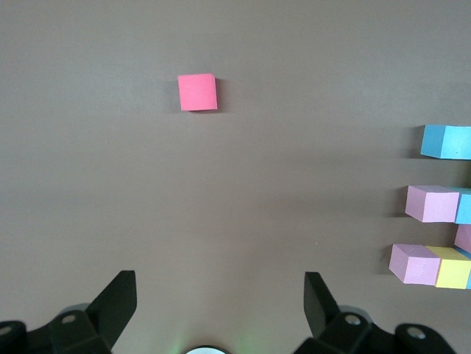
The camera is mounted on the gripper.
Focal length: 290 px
Based on the image, is the pink cube located at (196,88) less than 10 cm across?
A: Yes B: No
-> A
Which way must the blue block located at (444,141) move to reach the pink cube located at (196,88), left or right?
A: right B: left
-> B
In the picture, would the yellow block located at (455,265) be moved right or left to get to the pink cube located at (196,88)?
A: left B: right
-> A
Down or up: in the picture, where is the yellow block located at (455,265) compared with the blue block located at (444,141)?
A: up B: down
-> B
With the yellow block located at (455,265) as the reference, is the pink cube located at (196,88) down or up on screen?
A: up B: down
-> A
